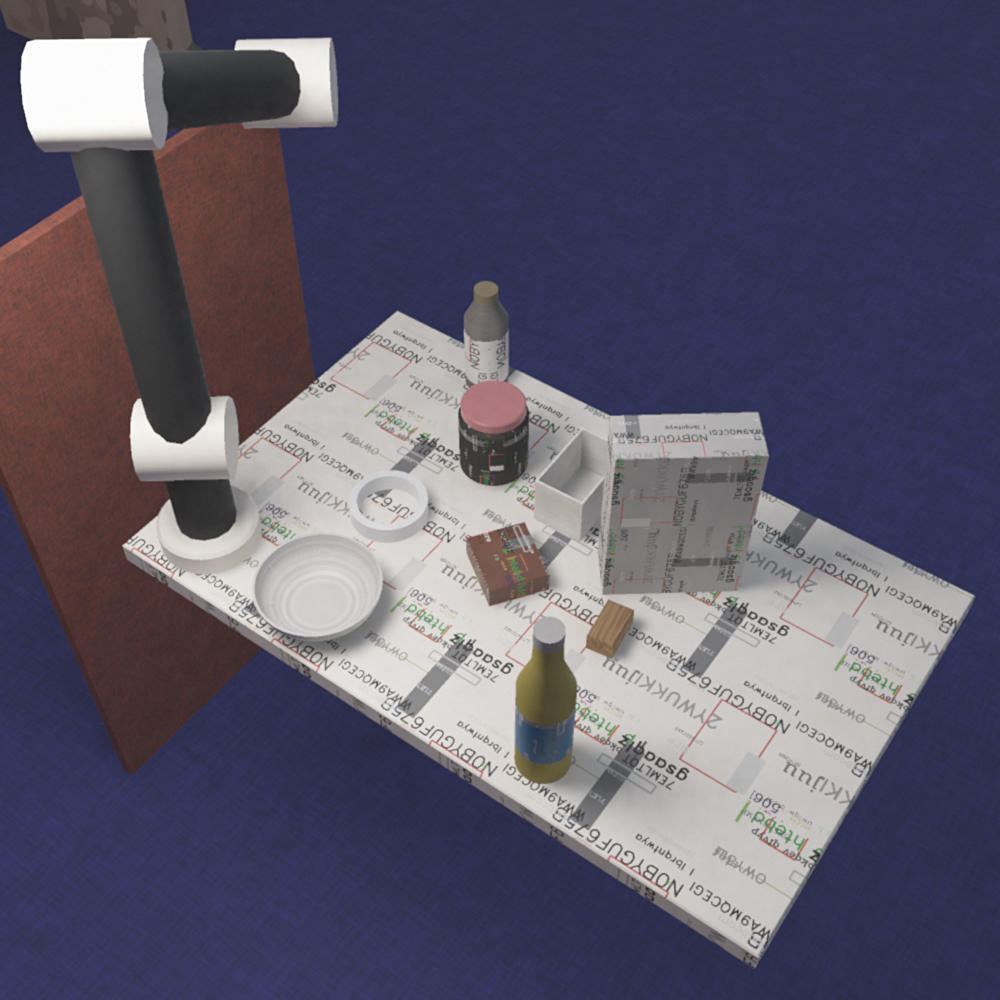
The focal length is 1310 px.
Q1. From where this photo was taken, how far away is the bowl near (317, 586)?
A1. 1.51 m

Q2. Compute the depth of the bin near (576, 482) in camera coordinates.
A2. 1.62 m

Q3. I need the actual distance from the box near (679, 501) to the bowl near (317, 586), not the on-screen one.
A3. 0.43 m

